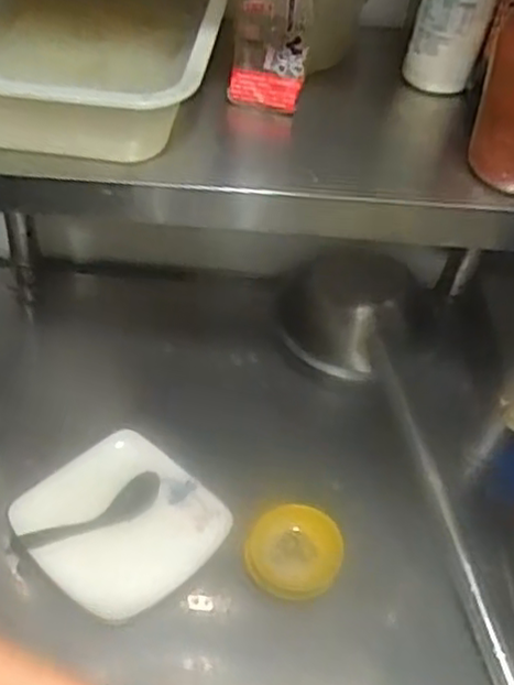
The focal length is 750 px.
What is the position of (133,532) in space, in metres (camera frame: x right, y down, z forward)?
(-0.125, 0.193, 0.738)

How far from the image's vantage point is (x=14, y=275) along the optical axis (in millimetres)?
1000

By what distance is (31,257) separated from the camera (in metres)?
0.966

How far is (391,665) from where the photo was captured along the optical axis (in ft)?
2.410

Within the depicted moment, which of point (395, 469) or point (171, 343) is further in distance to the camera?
point (171, 343)

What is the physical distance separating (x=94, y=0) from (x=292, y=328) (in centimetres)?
41.1

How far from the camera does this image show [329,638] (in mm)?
767

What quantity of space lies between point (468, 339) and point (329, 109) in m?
0.371

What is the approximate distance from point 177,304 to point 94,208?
405 millimetres

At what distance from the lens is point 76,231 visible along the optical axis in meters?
0.981

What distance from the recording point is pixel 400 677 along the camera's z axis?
727 mm

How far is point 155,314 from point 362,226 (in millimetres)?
439

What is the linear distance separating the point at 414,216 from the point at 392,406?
0.952 ft

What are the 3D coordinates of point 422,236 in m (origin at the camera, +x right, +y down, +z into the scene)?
(0.125, -0.079, 0.617)

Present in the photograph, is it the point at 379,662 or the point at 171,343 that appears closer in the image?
the point at 379,662

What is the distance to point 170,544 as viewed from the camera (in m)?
0.738

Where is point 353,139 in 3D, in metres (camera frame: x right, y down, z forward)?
(0.082, -0.177, 0.710)

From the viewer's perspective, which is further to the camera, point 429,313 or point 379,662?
point 429,313

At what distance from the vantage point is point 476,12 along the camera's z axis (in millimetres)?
667

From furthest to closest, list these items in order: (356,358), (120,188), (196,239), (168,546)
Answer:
(196,239) > (356,358) > (168,546) > (120,188)

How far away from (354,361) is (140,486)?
29.0cm

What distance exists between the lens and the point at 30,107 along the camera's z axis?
1.886ft

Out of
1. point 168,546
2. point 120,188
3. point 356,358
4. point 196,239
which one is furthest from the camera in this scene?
point 196,239
